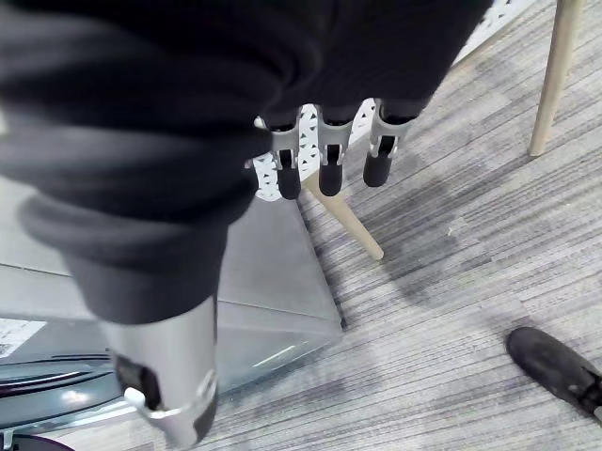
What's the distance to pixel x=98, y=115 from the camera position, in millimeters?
45 mm.
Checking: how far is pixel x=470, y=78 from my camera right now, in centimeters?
57.4 cm.
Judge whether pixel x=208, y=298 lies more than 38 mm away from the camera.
Yes.
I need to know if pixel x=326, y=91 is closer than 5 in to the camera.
Yes.
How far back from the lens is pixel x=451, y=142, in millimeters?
559 mm.
